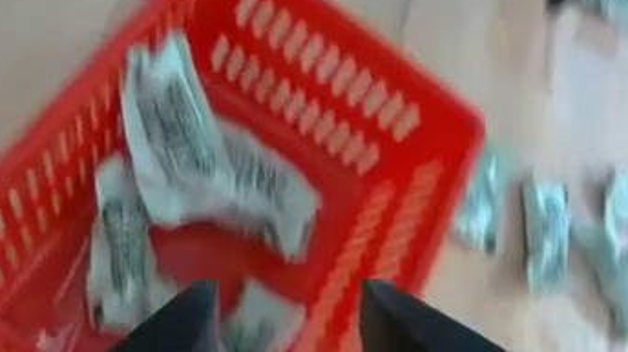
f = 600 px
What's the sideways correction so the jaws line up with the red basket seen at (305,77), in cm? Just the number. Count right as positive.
+1.1
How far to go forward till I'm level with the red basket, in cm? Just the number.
12.4
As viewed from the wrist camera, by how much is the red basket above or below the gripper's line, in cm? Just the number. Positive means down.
-2.5
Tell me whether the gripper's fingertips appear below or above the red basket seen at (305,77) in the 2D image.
below
